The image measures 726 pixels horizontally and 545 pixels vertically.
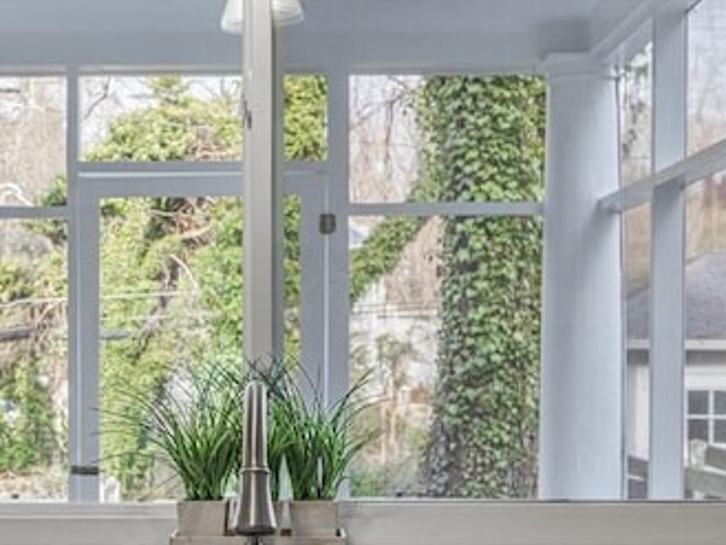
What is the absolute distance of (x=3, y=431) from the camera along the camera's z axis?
1856 millimetres

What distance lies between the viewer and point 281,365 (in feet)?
6.11

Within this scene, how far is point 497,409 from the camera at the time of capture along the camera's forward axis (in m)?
1.92

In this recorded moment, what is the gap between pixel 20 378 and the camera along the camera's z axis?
73.4 inches

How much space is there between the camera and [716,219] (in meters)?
1.98

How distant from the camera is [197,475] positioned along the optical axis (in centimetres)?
176

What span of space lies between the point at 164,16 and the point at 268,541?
85cm

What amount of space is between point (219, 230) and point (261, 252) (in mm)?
90

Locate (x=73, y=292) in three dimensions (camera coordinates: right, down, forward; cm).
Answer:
(-47, 3, 188)

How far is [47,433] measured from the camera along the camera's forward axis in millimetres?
1859

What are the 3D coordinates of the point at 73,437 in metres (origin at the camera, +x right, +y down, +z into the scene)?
(-0.47, 0.27, 1.86)

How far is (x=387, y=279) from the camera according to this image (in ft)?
6.31

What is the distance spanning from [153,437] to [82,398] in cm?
13

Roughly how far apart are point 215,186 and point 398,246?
311 mm

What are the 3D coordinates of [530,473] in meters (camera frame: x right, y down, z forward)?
(0.27, 0.32, 1.91)

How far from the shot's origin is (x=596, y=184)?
196 centimetres

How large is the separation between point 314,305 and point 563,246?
16.2 inches

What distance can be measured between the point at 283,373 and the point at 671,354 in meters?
0.63
